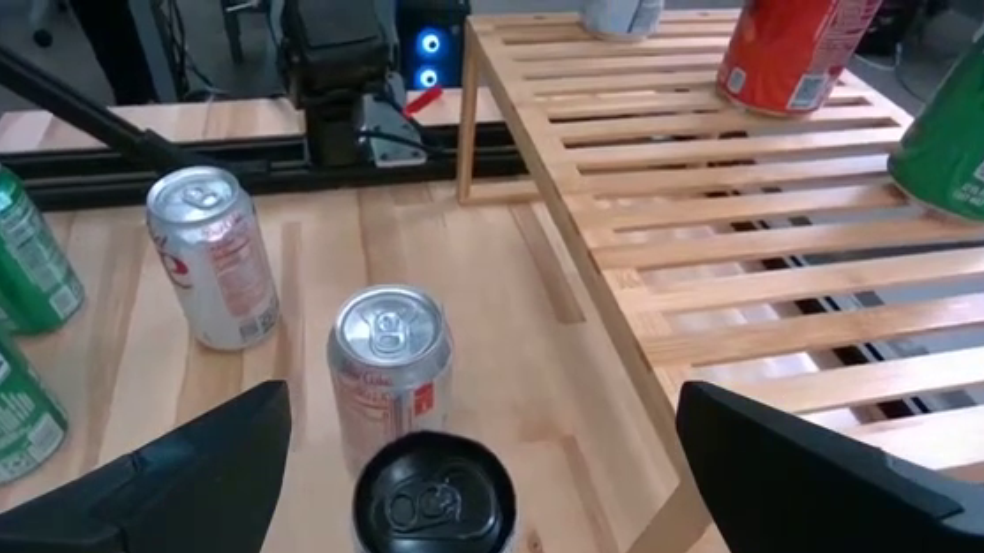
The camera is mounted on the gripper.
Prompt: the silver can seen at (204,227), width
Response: Roughly 62 millimeters.

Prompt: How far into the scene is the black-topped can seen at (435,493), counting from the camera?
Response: Roughly 193 millimeters.

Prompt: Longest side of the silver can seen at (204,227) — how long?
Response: Roughly 128 millimeters.

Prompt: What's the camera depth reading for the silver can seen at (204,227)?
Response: Roughly 342 millimeters.

